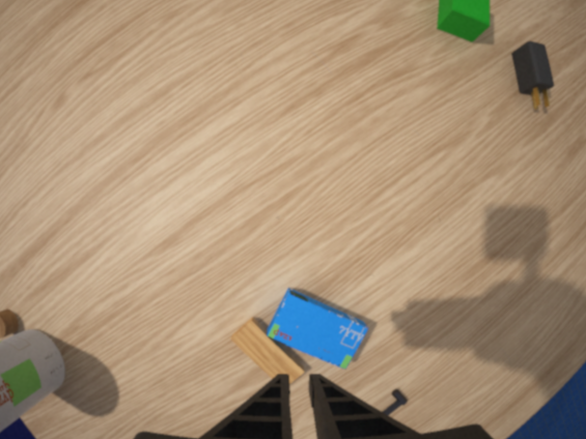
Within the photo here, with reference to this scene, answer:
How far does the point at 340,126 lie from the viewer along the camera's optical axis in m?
0.284

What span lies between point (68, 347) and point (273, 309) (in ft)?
0.662

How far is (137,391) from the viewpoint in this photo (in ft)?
0.914

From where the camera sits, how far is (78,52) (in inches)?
10.80

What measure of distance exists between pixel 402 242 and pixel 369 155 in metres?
0.077

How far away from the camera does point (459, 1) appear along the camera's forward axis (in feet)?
0.813

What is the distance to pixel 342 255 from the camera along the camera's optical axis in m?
0.284

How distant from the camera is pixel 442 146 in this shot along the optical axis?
11.31 inches

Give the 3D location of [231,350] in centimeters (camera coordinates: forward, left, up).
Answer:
(28.2, 5.1, -11.0)

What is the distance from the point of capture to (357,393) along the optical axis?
0.286m

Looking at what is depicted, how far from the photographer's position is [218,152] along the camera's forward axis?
0.920 ft

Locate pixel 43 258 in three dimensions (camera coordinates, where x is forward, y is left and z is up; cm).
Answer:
(27.4, 23.3, -3.8)

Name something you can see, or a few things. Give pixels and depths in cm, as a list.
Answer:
- block (266, 351): 27.0 cm
- plug (533, 71): 25.9 cm
- box (316, 328): 26.3 cm
- cylinder (3, 323): 25.2 cm
- hex key (397, 403): 28.1 cm

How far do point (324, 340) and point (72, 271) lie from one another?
0.747 feet

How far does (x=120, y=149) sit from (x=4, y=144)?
14.5 cm

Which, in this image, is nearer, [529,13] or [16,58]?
[16,58]
